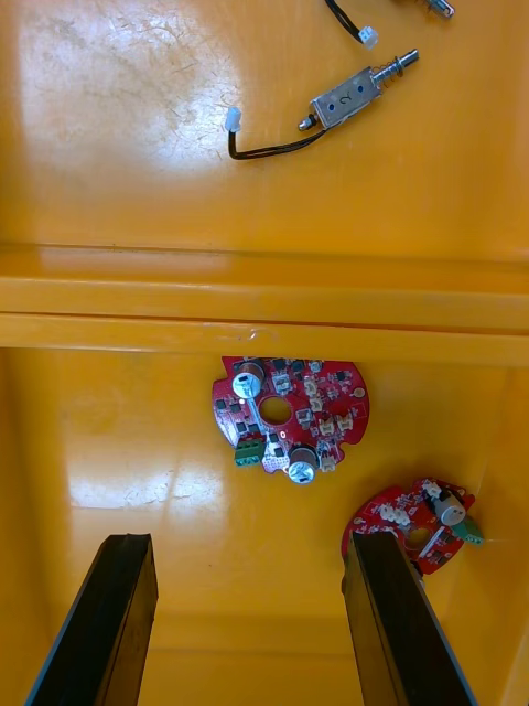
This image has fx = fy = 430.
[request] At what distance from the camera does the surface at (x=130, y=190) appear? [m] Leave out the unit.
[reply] 0.225
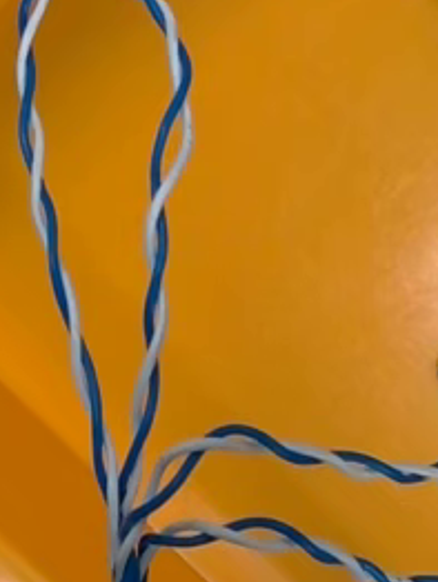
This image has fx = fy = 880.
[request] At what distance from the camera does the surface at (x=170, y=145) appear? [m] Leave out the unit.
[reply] 0.262
